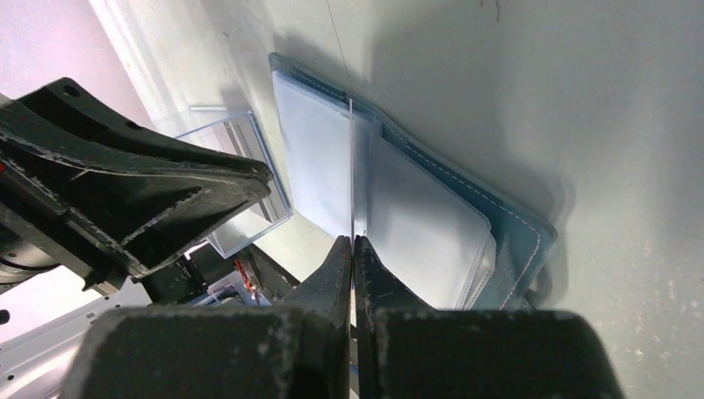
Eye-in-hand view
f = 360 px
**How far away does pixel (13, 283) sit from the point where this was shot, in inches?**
Somewhere near 8.0 in.

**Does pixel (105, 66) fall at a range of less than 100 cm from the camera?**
yes

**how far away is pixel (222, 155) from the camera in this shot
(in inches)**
Approximately 8.1 in.

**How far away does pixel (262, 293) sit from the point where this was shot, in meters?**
0.566 m from the camera.

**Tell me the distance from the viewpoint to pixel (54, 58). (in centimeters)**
It's 62.0 cm away.

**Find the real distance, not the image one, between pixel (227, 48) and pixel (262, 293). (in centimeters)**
Approximately 41.5 cm.

